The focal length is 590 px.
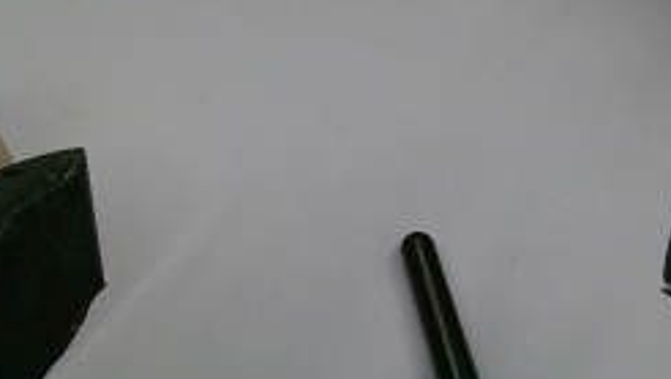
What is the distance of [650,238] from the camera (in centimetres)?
20.7

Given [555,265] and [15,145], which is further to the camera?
[15,145]

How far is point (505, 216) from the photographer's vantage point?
8.45 inches

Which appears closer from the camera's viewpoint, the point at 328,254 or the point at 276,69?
the point at 328,254

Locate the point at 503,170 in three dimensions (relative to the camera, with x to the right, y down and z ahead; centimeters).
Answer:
(6.5, -0.7, 22.8)

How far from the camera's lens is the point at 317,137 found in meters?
0.241

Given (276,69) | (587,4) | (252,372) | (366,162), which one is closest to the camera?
(252,372)

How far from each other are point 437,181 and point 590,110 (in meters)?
0.078

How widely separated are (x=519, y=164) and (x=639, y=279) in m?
0.060

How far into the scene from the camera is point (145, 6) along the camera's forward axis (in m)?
0.302

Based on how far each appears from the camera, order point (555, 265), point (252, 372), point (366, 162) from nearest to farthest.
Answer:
point (252, 372) < point (555, 265) < point (366, 162)

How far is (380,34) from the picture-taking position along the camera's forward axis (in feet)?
0.931

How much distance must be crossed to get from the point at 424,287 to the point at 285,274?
0.047m

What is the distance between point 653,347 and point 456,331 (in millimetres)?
62

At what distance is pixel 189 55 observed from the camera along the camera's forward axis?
0.276 m

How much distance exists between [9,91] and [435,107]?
18.8 centimetres

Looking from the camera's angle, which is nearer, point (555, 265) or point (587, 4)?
point (555, 265)

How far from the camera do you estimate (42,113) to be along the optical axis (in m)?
0.254

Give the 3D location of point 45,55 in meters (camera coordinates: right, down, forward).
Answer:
(-0.138, -0.063, 0.279)

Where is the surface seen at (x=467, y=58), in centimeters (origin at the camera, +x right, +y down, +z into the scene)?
(6.1, -6.0, 27.1)

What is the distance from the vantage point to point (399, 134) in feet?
0.791

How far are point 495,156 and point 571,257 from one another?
1.98 inches

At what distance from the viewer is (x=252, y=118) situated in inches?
9.80
